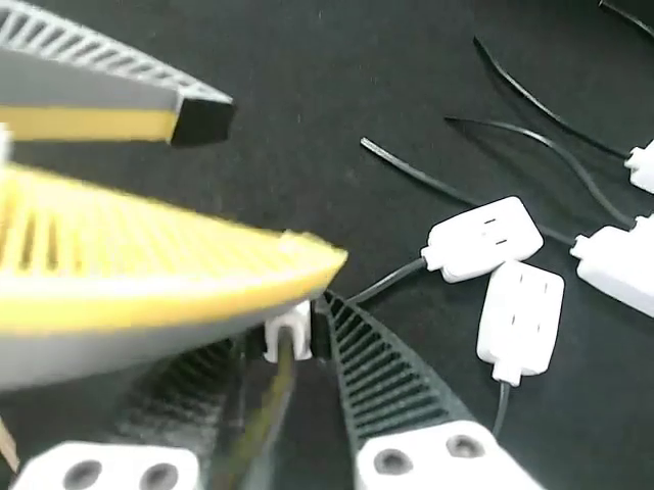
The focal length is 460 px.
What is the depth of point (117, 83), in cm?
10.5
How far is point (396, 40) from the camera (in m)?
0.312
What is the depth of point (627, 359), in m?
0.225
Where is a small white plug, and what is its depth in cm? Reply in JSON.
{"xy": [518, 326], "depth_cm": 21.2}
